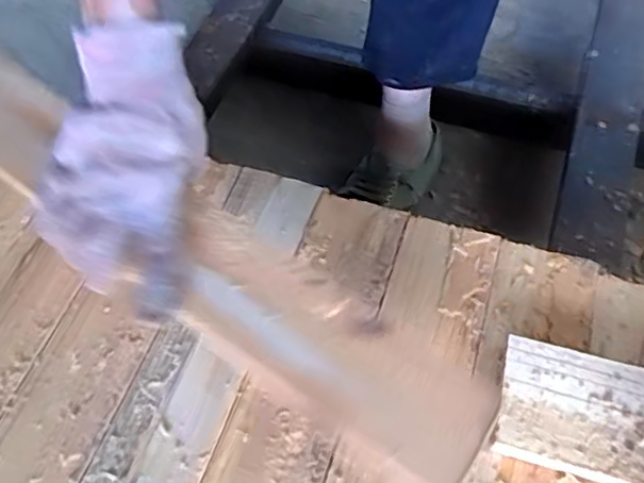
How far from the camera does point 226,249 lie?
0.421 metres

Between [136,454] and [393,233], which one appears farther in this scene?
[393,233]

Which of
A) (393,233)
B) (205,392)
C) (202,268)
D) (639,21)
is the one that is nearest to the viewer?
(202,268)

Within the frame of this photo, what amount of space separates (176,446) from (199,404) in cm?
2.9

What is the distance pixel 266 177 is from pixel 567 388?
27.6 centimetres

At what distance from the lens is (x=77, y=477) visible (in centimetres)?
42.7

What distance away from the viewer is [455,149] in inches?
30.90

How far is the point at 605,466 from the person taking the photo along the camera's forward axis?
1.293 feet

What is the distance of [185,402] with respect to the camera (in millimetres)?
447

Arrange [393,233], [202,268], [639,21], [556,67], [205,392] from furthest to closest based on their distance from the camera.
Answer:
[556,67] → [639,21] → [393,233] → [205,392] → [202,268]

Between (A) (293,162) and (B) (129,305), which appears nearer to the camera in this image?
(B) (129,305)

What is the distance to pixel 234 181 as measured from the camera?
53.3 centimetres

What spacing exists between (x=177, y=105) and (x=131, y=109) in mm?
28

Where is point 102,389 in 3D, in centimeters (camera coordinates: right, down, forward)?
(-14.9, 9.9, 45.3)

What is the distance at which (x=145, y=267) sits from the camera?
401 mm

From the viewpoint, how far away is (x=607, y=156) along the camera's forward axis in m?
0.639

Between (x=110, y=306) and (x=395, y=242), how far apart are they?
21.7 cm

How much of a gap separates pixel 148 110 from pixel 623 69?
0.553 meters

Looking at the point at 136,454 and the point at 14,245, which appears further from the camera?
the point at 14,245

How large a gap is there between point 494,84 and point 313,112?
0.231m

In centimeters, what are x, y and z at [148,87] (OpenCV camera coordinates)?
(-10.3, -9.2, 37.4)

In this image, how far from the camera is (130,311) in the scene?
480 millimetres

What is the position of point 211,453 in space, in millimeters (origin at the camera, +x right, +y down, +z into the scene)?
(-70, 133, 430)
